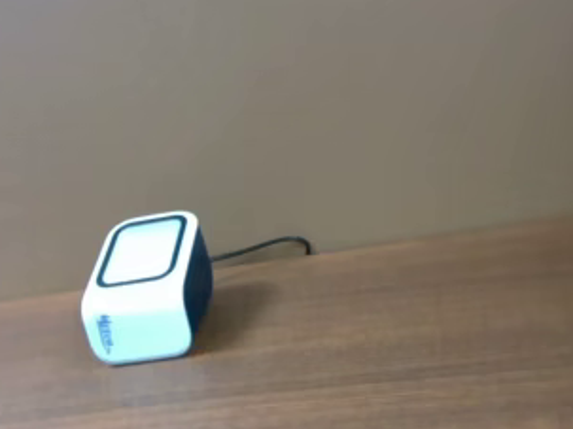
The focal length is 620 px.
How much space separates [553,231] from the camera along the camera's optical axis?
1.825 feet

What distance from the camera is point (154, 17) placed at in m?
0.583

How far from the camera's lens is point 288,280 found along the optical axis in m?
0.598

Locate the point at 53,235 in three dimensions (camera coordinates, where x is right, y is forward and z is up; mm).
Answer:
(-247, 692, -24)

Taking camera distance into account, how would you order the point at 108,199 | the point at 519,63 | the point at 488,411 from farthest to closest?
the point at 108,199 > the point at 519,63 > the point at 488,411

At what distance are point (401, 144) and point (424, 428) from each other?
30.1cm

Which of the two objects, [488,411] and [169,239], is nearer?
[488,411]

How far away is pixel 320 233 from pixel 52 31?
313mm

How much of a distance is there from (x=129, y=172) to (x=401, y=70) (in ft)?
0.954

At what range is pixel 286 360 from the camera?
469 millimetres

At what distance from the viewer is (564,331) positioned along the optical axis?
409 mm

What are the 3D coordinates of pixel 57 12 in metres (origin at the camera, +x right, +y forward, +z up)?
(-0.204, 0.598, 0.182)

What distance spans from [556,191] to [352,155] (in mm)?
202

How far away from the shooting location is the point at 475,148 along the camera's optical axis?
57.3 cm

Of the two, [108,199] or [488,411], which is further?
[108,199]

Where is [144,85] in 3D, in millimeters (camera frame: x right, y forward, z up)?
(-131, 610, 120)

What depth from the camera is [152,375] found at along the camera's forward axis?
49.9 cm

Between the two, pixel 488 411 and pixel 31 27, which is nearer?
pixel 488 411

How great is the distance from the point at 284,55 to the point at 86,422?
0.350m

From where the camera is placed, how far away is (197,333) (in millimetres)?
545

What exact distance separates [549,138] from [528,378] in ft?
0.889

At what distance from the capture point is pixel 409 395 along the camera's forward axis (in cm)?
39.1

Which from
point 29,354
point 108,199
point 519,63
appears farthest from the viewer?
point 108,199
